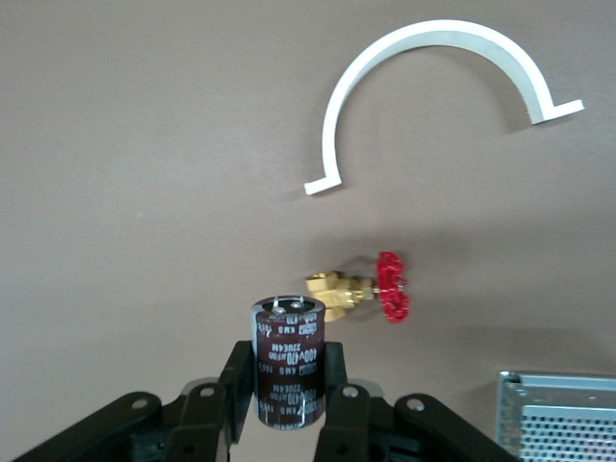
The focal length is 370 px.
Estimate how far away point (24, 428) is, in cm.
33.4
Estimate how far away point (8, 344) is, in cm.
32.8
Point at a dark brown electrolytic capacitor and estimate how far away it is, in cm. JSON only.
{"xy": [288, 337], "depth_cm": 13.6}
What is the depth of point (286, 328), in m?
0.136
